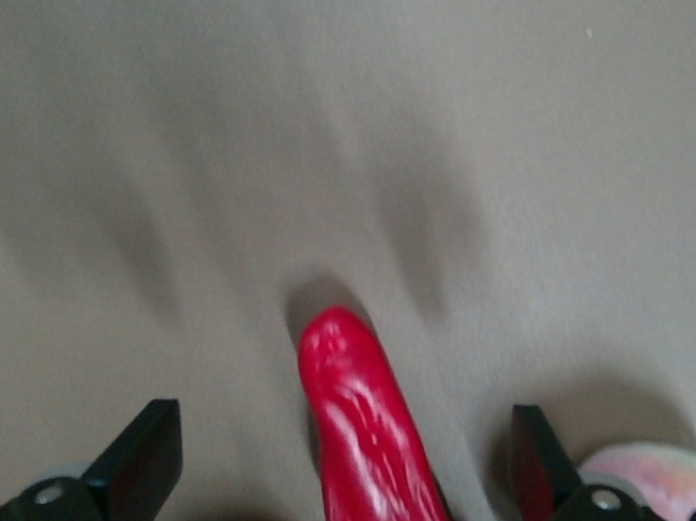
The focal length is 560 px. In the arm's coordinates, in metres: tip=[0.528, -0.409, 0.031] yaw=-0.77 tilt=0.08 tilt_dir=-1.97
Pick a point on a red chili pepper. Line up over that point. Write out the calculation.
Red chili pepper: at (385, 511)
Where the gripper would land: (348, 412)
Gap right in the image ≈ 0.012 m
Gap up in the image ≈ -0.032 m
Image right, in the arm's axes = (cos(yaw), sin(yaw)) = (cos(-0.77), sin(-0.77)) = (0.718, -0.696)
Image up, in the arm's axes = (-sin(yaw), cos(yaw)) = (0.696, 0.718)
Move = gap right × image right + gap up × image up = 0.012 × (0.718, -0.696) + (-0.032) × (0.696, 0.718) = (-0.014, -0.031) m
Target = tip + move = (0.528, -0.409) + (-0.014, -0.031) = (0.514, -0.440) m
Distance to move = √((-0.014)² + (-0.031)²) = 0.034 m
Lined up to begin with (within 0.02 m)? 0.034 ≥ 0.02, so no
